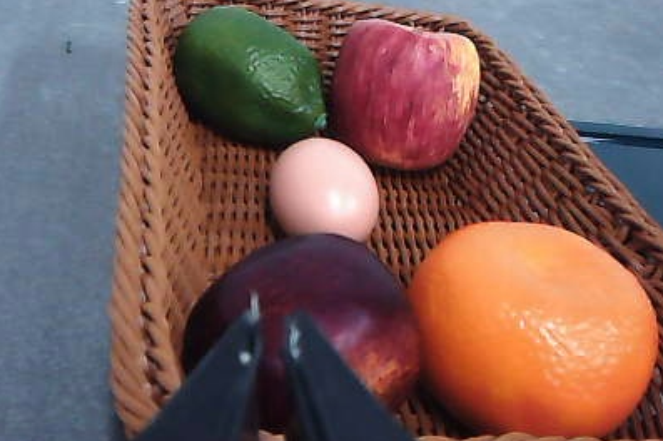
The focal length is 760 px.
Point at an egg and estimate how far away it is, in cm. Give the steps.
Location: (326, 191)
Endpoints: (269, 182), (377, 194)
Size in pixels = √((377 - 269)² + (194 - 182)²) = 109 px
Physical size ≈ 4.4 cm
Depth = focal length · physical size / size in pixels = 760 · 4.4 / 109 = 30.7 cm
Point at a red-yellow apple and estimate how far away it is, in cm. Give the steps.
Location: (403, 96)
Endpoints: (333, 83), (475, 111)
Size in pixels = √((475 - 333)² + (111 - 83)²) = 145 px
Physical size ≈ 6.8 cm
Depth = focal length · physical size / size in pixels = 760 · 6.8 / 145 = 35.6 cm
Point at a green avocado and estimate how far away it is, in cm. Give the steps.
Location: (247, 77)
Endpoints: (177, 39), (326, 122)
Size in pixels = √((326 - 177)² + (122 - 39)²) = 171 px
Physical size ≈ 8.3 cm
Depth = focal length · physical size / size in pixels = 760 · 8.3 / 171 = 36.9 cm
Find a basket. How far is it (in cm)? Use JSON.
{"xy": [162, 223], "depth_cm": 23.2}
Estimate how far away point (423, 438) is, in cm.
18.1
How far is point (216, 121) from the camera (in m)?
0.369
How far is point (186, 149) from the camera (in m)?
0.337
